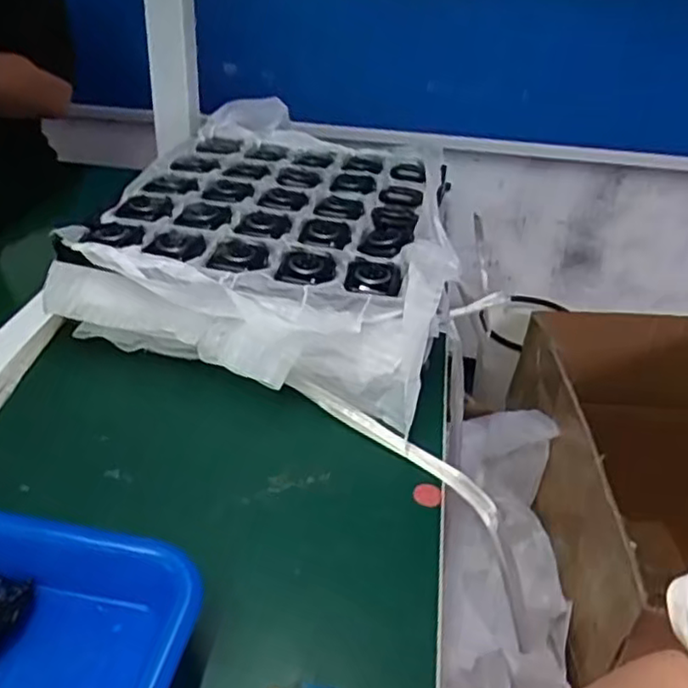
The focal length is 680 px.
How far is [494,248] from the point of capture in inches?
44.90

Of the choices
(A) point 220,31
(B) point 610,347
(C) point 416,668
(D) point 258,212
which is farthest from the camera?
(A) point 220,31

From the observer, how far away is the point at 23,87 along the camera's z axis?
1.014 m

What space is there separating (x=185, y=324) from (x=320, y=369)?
9.5 centimetres

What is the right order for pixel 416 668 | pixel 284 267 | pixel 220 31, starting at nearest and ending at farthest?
pixel 416 668, pixel 284 267, pixel 220 31

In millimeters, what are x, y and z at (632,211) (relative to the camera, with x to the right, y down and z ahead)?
(450, -207, 1060)

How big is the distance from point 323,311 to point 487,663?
0.497 metres

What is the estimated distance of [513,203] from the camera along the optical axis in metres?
1.055

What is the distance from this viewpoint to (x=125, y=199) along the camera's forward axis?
549mm

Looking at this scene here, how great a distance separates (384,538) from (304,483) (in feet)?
0.187

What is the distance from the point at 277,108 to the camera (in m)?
0.685

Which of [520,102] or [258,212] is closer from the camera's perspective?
[258,212]

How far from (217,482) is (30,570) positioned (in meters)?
0.110

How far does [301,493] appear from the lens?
1.285 feet

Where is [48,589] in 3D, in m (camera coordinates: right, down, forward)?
(-0.133, 0.110, 0.306)

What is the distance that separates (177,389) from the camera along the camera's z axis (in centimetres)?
44.5

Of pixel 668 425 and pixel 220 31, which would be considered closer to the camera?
pixel 668 425

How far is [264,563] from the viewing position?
0.352 meters

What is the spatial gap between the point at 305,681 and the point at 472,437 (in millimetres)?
589

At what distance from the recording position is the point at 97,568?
0.304m

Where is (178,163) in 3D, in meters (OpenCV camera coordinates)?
(-0.147, -0.160, 0.604)

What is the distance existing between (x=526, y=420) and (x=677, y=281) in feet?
1.659
